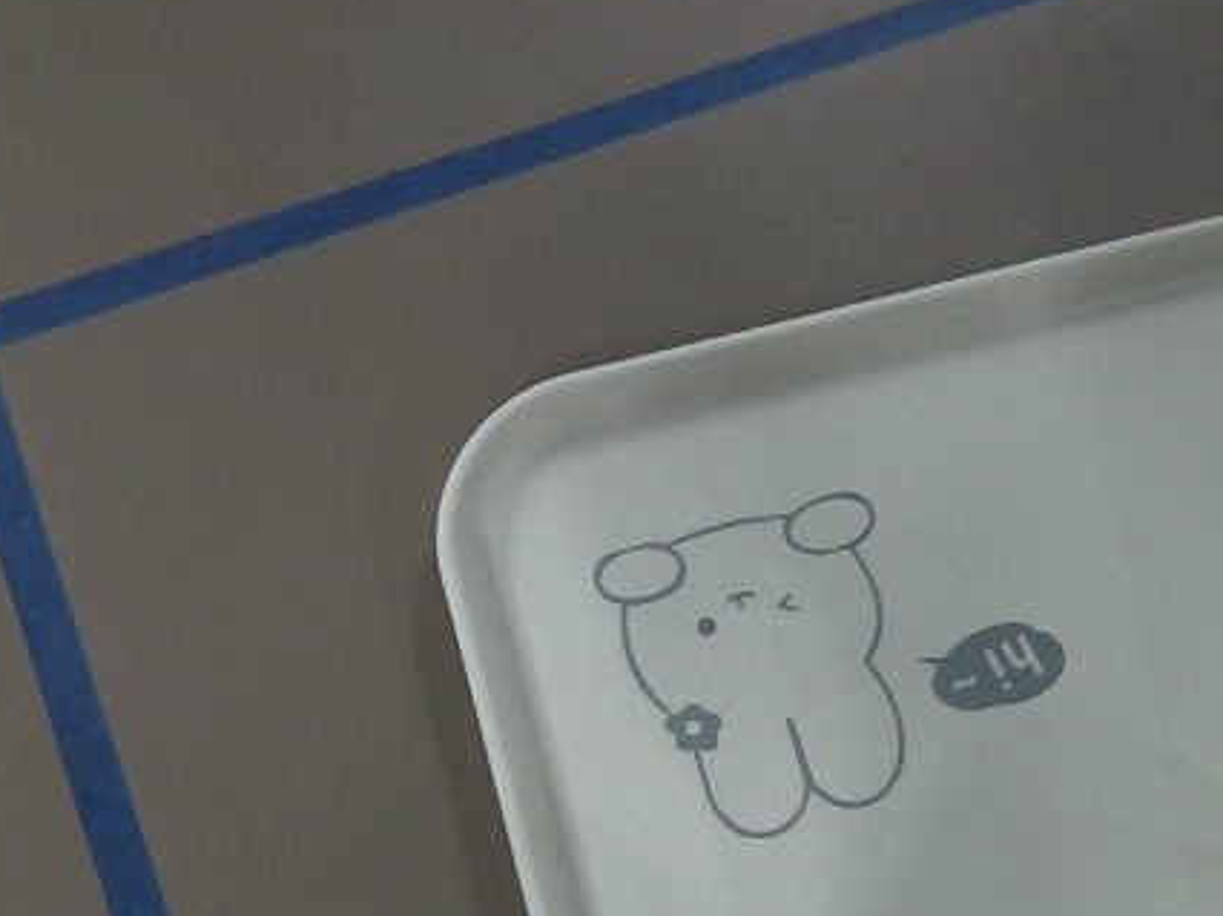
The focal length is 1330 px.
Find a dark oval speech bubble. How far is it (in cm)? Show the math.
Position in the image: (1003, 667)
Edges: (938, 692), (1058, 644)
Apparent span = sqrt((1058 - 938)^2 + (692 - 644)^2) = 129 px
Actual span: about 2.8 cm
Depth = focal length * actual span / apparent span = 1330 * 2.8 / 129 = 28.9 cm
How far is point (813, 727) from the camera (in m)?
0.269
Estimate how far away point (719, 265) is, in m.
0.298
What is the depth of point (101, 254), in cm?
28.8
